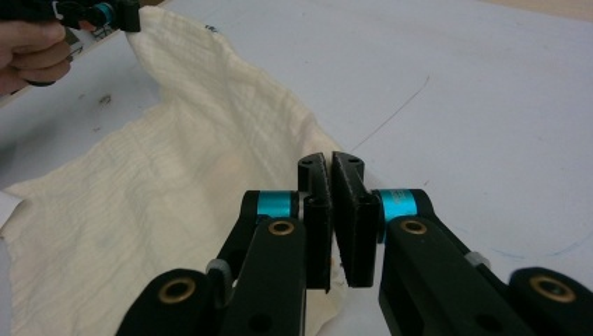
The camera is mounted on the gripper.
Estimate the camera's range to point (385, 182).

Roughly 7.8 in from the viewpoint.

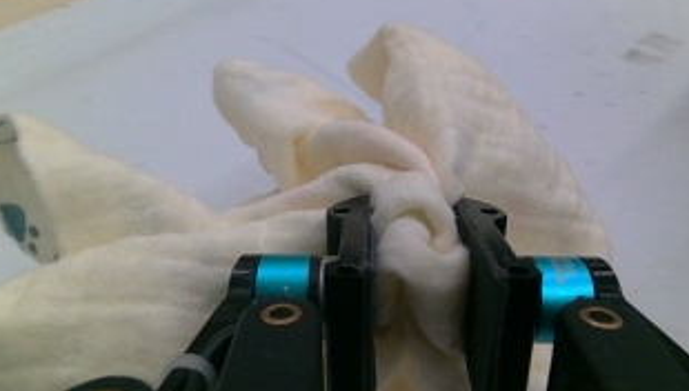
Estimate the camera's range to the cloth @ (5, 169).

Roughly 4.5 in from the viewpoint.

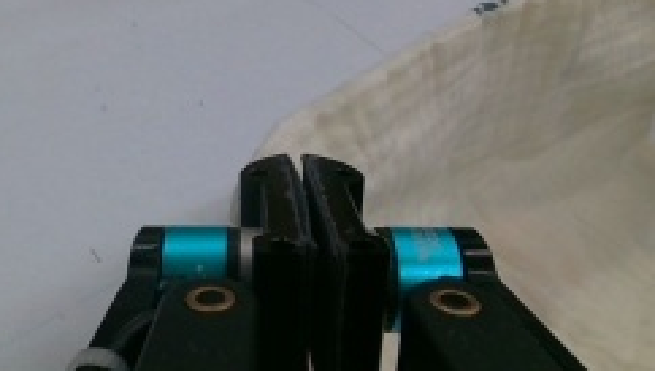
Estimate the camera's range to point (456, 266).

Roughly 3.3 in from the viewpoint.

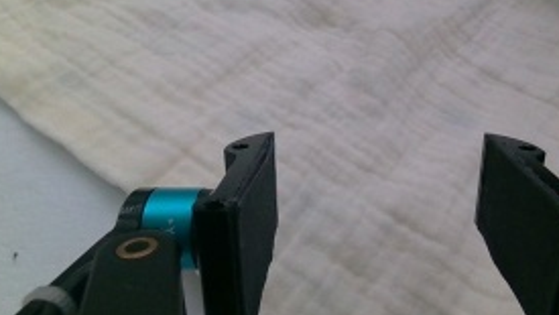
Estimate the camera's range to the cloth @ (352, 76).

Roughly 8.1 in from the viewpoint.

